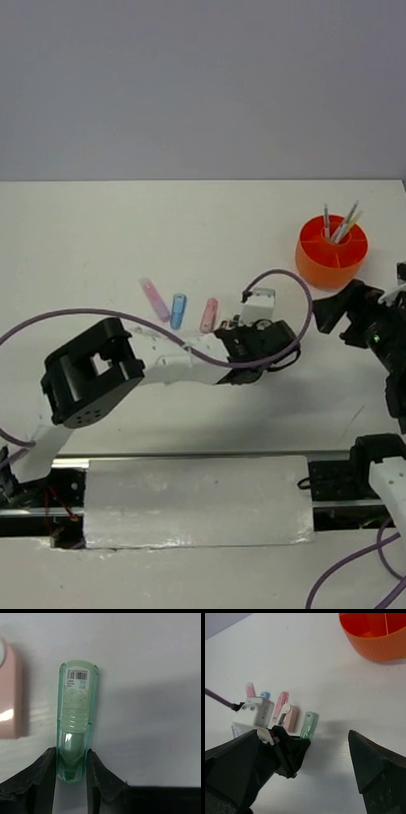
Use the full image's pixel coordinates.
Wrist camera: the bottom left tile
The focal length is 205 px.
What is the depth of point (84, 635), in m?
0.15
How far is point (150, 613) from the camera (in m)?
0.15
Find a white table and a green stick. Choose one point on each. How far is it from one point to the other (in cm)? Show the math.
White table: pixel (173, 683), depth ≈ 15.1 cm
Green stick: pixel (75, 717), depth ≈ 13.9 cm
Difference in the image plane ≈ 7.7 cm
Depth difference = 15.1 − 13.9 = 1.2 cm
Distance = √(difference in the image plane² + depth difference²) = √(7.7² + 1.2²) = 7.8 cm
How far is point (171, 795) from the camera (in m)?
0.03
